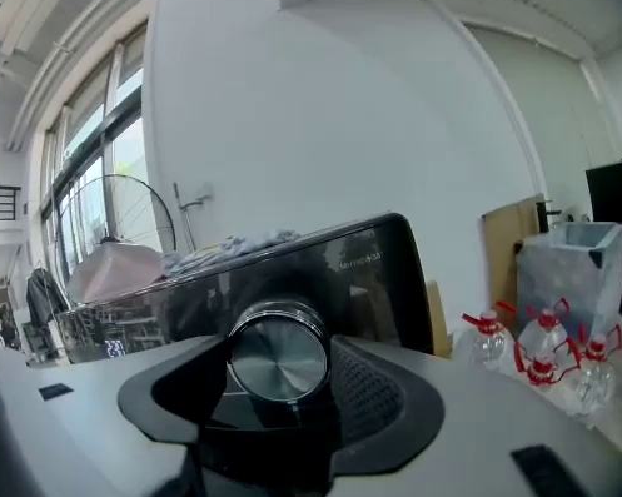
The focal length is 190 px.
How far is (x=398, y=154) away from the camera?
2.706ft

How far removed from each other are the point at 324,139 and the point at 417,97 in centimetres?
58.9

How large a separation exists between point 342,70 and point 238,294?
1200 millimetres

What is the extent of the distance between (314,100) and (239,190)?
594 millimetres

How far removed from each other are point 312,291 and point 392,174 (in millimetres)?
894

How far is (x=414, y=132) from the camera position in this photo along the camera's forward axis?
813mm

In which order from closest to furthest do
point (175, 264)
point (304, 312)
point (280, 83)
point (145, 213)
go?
point (304, 312), point (175, 264), point (280, 83), point (145, 213)

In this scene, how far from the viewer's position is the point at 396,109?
31.63 inches

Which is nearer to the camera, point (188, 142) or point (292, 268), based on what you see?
point (292, 268)

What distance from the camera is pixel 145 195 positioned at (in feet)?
3.582

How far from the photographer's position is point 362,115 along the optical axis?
0.809m

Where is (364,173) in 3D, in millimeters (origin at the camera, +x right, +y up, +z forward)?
(254, 343, 836)

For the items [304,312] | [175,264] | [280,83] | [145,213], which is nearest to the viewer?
[304,312]

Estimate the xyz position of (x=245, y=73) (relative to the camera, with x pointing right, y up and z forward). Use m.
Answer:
(-0.331, 0.983, 0.780)

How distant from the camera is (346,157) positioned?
2.722 ft

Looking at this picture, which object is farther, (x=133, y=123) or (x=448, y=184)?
(x=133, y=123)

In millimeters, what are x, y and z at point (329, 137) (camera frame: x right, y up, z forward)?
(100, 524, 821)

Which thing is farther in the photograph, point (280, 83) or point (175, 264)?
point (280, 83)

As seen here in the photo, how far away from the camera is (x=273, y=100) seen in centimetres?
80.2

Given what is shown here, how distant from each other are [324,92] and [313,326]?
1.085 metres

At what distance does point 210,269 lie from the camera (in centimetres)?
11.5

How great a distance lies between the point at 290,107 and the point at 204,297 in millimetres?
1012

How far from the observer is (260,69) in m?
0.778
